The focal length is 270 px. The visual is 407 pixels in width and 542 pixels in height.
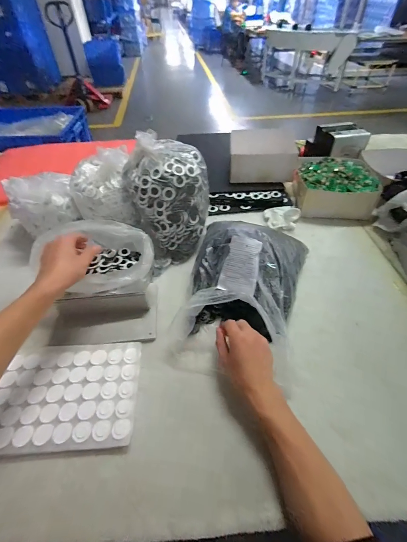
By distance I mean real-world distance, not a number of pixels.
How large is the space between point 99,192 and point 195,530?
2.038 feet

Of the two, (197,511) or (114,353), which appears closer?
(197,511)

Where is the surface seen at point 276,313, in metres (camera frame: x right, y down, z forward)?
(0.129, 0.074, 0.474)

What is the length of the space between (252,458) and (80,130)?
4.671 ft

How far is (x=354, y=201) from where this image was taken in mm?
734

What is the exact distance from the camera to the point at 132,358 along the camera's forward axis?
482mm

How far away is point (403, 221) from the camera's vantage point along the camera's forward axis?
66.1 cm

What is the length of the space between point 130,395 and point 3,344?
0.646 ft

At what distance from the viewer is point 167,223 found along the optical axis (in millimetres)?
605

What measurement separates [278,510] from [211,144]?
1029mm

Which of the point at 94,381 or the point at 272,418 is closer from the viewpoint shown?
the point at 272,418

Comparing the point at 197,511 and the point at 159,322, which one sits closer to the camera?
the point at 197,511

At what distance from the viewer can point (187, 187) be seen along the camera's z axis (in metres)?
0.573

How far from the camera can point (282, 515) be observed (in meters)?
0.351

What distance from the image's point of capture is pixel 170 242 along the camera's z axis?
0.637 meters

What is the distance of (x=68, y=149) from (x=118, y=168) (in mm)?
475

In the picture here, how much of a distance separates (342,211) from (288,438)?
62.8 cm

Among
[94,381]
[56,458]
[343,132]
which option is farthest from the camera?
[343,132]

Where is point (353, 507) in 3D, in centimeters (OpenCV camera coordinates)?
(18.0, 28.3, 32.5)

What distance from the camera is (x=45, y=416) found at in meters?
0.419

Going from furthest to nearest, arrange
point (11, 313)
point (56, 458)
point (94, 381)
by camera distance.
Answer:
point (94, 381), point (56, 458), point (11, 313)

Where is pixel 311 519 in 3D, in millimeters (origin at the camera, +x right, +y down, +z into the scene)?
(128, 295, 325)

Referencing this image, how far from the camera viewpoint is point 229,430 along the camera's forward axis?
423 millimetres
